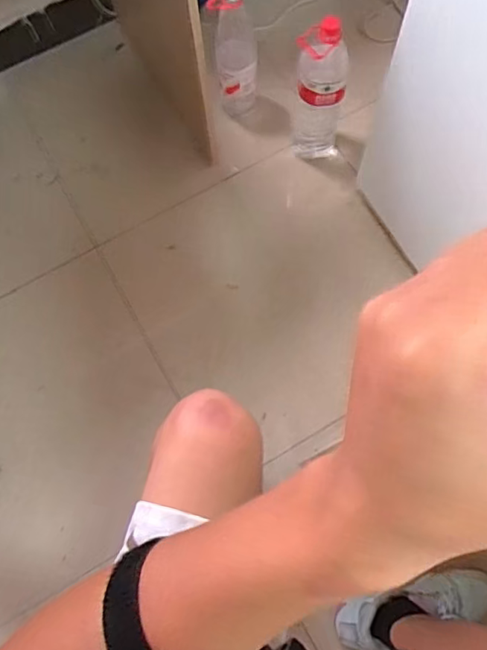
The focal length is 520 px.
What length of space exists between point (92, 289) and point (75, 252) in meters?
0.15

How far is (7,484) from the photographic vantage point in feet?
3.25

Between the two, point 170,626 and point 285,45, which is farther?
point 285,45

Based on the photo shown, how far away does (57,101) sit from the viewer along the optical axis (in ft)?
4.28

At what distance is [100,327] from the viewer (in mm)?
1090

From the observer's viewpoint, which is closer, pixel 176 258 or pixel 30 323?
pixel 30 323

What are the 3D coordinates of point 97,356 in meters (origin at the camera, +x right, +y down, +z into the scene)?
(-0.305, 0.066, 1.081)

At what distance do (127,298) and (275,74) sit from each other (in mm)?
711

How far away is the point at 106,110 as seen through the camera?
1.31 meters

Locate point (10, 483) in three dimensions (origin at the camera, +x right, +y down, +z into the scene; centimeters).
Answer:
(-44.8, 30.4, 99.2)

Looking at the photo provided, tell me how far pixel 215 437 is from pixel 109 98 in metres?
1.15

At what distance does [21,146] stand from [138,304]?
496 millimetres

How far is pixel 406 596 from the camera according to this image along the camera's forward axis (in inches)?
32.24

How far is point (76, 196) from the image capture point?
123.3 cm

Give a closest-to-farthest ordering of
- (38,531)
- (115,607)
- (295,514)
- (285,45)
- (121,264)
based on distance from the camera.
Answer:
(295,514)
(115,607)
(38,531)
(121,264)
(285,45)

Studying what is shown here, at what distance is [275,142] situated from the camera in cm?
130.6

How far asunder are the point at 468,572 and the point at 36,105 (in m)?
1.39

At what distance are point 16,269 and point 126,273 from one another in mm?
250

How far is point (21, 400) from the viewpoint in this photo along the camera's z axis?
1023 millimetres

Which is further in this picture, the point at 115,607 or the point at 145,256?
the point at 145,256

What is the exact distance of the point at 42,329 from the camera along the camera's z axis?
41.79 inches

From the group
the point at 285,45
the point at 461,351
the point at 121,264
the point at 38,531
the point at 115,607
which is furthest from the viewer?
the point at 285,45

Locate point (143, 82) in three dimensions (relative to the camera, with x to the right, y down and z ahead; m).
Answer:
(-0.254, -0.614, 1.308)
